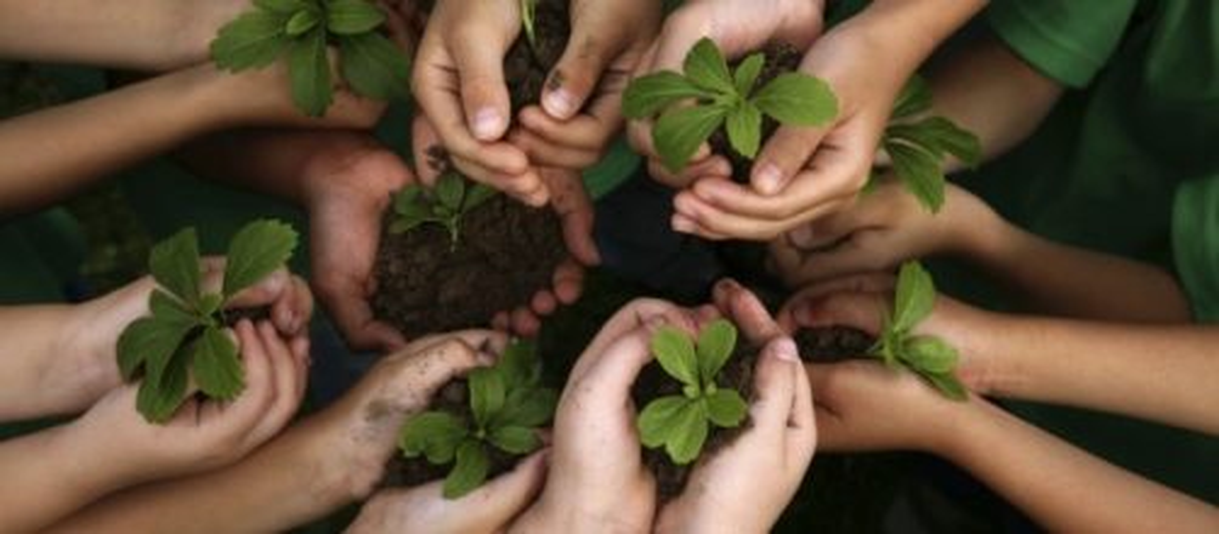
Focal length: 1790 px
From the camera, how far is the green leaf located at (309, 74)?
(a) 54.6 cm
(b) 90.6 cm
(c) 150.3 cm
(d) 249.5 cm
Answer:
(b)
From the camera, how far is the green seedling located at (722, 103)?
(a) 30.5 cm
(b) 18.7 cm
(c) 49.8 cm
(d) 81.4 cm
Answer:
(d)
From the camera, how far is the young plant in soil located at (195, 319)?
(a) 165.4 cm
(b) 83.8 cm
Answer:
(b)
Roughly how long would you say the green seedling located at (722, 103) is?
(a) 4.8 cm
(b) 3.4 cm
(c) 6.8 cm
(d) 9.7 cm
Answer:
(d)
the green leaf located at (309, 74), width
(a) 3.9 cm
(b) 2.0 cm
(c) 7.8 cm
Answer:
(b)
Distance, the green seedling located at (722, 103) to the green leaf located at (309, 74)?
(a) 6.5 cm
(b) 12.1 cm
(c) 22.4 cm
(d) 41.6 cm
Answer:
(c)
